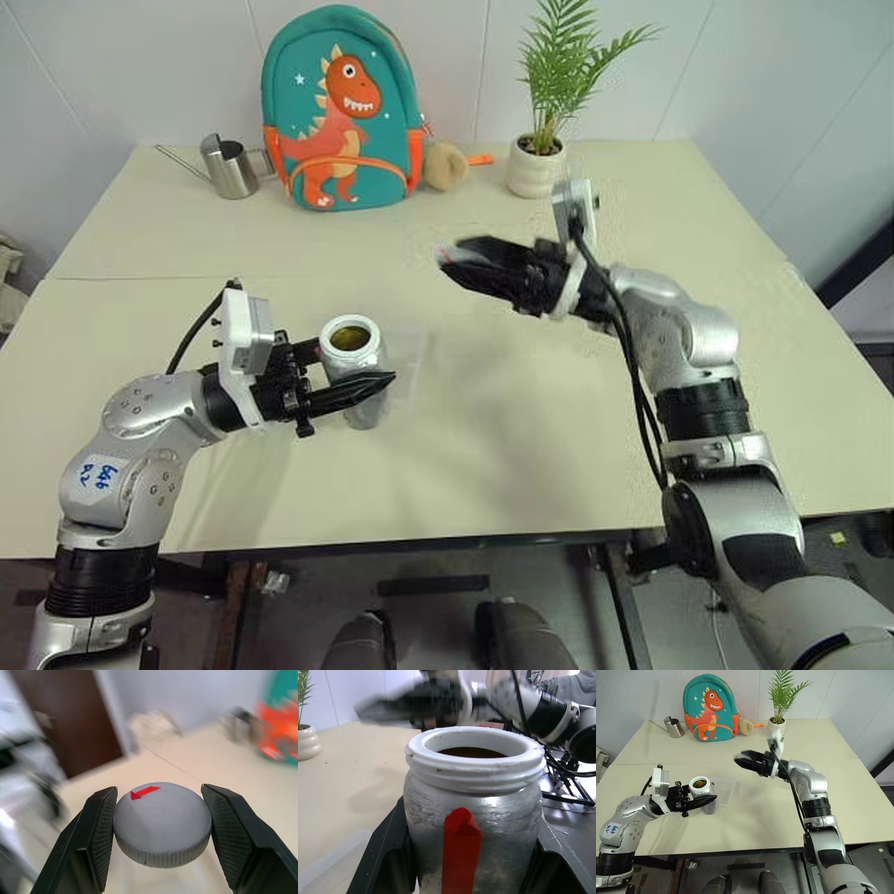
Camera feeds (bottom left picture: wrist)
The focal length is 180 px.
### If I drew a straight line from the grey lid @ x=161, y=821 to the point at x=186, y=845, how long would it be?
1.5cm

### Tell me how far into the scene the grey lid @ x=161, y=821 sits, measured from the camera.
8.1cm

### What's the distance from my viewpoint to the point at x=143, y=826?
8.0cm

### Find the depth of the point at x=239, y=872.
6.3cm

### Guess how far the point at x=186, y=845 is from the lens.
7.3cm

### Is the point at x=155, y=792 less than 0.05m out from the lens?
no

